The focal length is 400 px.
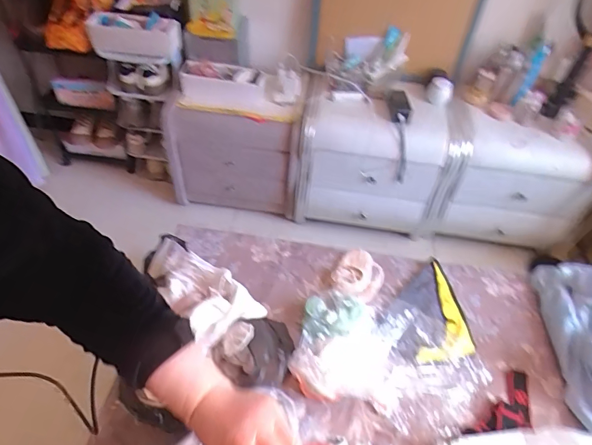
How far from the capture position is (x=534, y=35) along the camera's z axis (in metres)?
1.393

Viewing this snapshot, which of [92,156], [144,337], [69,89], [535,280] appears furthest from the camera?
[92,156]

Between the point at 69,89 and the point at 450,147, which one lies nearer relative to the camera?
the point at 450,147

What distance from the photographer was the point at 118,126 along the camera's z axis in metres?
1.541

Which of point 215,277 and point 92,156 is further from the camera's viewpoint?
point 92,156

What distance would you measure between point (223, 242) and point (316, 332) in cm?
39.2

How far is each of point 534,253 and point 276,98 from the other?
1.153 m

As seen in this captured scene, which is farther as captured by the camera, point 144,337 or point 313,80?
point 313,80

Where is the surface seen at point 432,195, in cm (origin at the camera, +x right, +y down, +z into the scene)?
(47.7, -9.3, 139.7)

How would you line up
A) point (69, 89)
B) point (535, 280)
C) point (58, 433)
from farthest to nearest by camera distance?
point (69, 89) → point (535, 280) → point (58, 433)

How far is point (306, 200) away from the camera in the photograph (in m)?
1.490

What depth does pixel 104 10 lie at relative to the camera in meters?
1.271

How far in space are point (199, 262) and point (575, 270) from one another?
0.922m

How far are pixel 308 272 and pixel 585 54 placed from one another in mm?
1166

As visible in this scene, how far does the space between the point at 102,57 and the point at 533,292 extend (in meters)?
1.449

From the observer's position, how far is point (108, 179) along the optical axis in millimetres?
1733

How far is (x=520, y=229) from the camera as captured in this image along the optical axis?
1494 millimetres

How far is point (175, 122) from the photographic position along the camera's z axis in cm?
135.6

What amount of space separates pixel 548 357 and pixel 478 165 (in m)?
0.656

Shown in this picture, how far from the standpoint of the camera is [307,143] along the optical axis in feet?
4.359

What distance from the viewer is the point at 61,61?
4.645ft

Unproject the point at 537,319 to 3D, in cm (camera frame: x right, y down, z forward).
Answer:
(57.3, 23.1, 95.1)

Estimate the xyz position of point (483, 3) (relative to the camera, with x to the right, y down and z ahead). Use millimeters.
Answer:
(590, -688, 1258)
